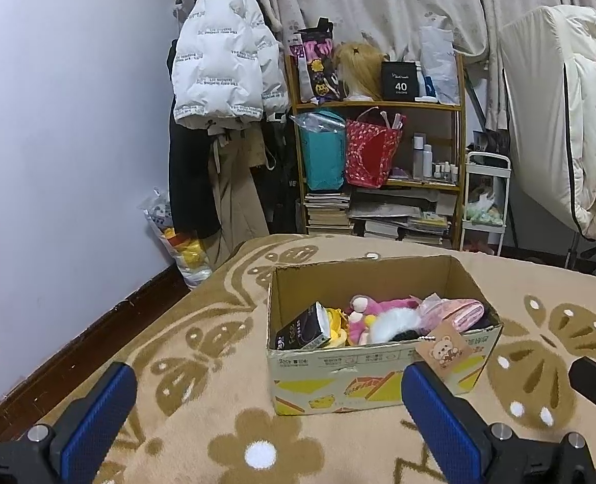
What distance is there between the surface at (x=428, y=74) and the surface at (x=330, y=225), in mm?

777 millimeters

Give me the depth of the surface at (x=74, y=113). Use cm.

87.1 centimeters

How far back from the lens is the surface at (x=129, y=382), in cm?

8.8 centimeters

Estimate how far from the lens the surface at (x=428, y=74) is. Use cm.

104.0 centimeters

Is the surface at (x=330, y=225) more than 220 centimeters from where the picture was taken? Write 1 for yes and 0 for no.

0

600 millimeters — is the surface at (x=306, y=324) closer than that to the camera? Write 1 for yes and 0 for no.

1

